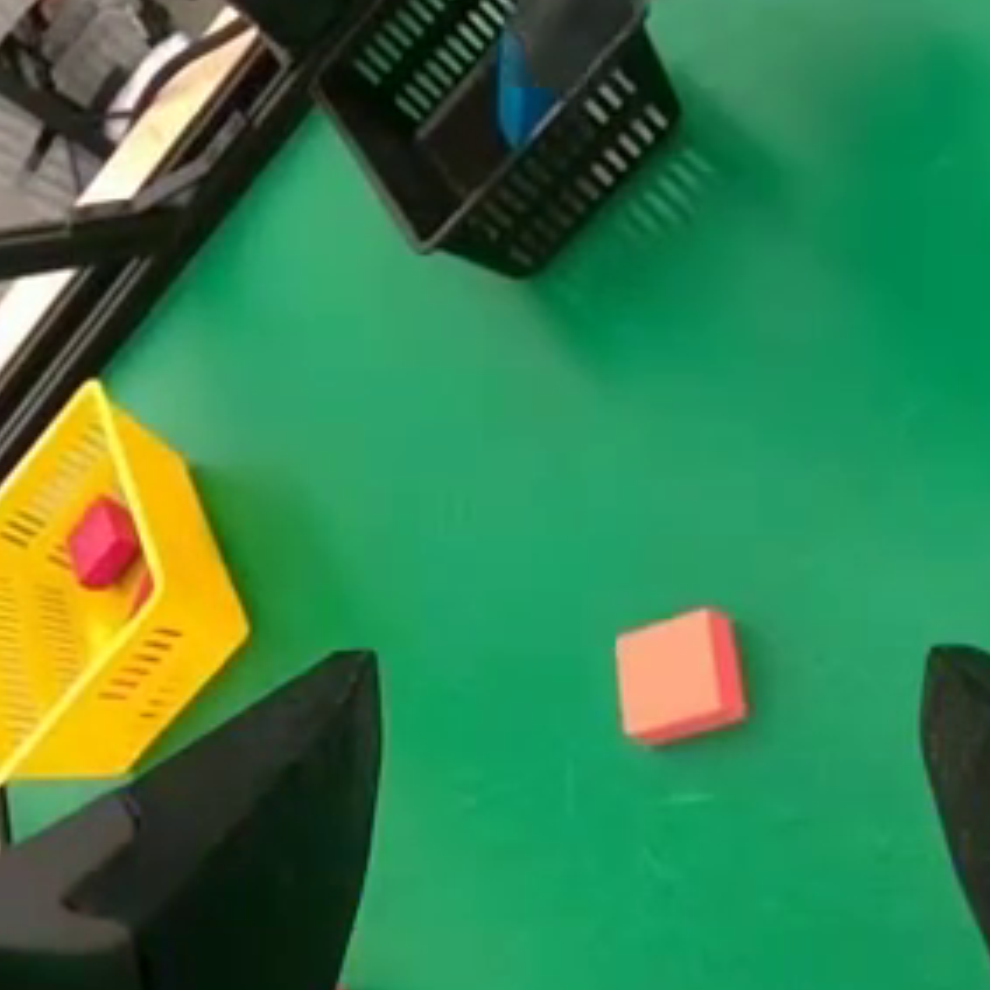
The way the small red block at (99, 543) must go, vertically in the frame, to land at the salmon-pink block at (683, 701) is down.
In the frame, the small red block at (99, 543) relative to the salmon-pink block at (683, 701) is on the left.
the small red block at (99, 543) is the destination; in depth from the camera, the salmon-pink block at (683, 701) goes farther
